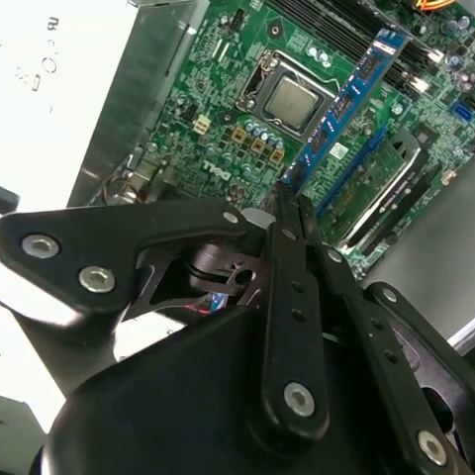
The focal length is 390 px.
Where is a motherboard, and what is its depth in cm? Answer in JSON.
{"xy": [267, 66], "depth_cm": 29.8}
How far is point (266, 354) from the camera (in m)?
0.07
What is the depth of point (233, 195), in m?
0.36
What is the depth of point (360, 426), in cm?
7.5
